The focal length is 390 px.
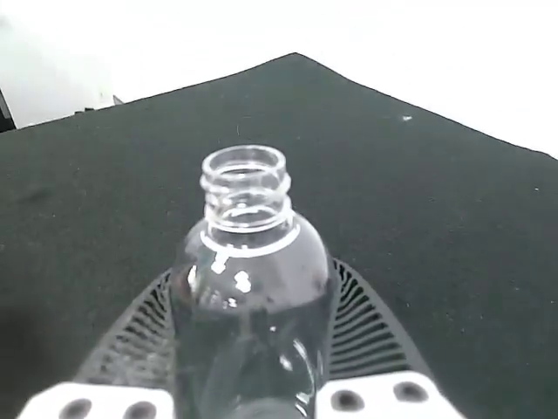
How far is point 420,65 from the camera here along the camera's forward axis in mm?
382

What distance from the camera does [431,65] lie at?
0.375m

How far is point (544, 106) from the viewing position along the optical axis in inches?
12.67

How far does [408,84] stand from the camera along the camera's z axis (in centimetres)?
39.1

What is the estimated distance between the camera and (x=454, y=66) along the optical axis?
36.2cm

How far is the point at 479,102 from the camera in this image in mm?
352

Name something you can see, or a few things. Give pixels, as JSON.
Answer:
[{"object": "open-necked bottle", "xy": [248, 236]}]
